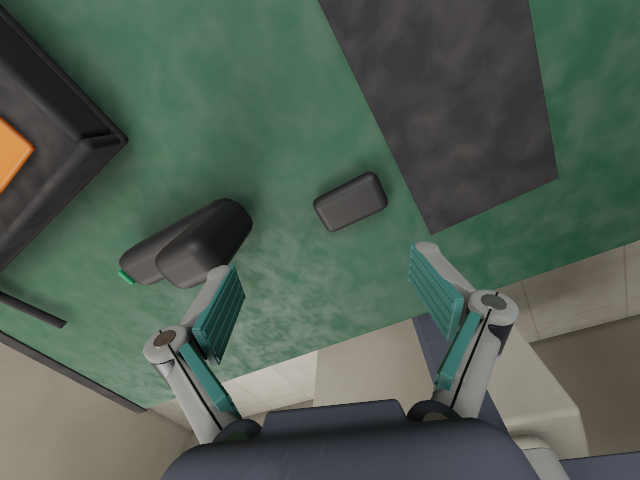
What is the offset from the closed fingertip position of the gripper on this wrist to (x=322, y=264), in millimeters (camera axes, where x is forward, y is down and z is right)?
(279, 25, 2)

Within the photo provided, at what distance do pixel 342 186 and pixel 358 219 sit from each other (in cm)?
5.3

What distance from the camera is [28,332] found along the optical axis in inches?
23.12

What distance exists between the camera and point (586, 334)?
1.415 metres

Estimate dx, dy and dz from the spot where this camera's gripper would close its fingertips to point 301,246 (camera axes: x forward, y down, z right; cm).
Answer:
(26.2, -0.7, -3.3)

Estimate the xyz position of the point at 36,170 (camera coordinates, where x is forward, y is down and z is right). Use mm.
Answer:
(346, -102, -417)

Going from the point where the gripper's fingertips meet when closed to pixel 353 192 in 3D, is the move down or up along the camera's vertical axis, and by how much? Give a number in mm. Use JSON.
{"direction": "up", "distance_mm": 82}

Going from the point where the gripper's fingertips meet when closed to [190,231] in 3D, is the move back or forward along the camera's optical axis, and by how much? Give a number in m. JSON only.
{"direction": "forward", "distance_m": 0.121}

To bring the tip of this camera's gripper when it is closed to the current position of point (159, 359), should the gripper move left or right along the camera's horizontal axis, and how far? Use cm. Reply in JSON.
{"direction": "left", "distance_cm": 5.9}

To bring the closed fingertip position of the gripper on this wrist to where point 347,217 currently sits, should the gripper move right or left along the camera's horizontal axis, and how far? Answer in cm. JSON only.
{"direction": "right", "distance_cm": 3.7}

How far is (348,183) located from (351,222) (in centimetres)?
5.7

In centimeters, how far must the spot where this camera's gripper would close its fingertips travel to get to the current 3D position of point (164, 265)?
19.6

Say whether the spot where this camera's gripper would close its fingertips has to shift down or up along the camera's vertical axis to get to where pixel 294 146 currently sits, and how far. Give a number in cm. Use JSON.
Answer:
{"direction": "up", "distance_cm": 14.3}

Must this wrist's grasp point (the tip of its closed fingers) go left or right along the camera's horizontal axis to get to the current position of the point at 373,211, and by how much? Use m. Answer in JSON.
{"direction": "right", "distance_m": 0.073}

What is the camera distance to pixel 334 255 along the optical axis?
40.2 centimetres

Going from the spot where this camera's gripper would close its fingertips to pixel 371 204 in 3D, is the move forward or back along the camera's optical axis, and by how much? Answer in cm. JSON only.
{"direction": "forward", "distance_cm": 18.9}

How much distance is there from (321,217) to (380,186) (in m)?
0.092

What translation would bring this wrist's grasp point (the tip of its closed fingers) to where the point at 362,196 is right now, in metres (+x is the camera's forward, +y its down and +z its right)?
(0.184, -0.077, 0.056)

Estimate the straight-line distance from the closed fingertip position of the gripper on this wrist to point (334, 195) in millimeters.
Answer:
205

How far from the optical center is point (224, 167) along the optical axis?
33.8cm
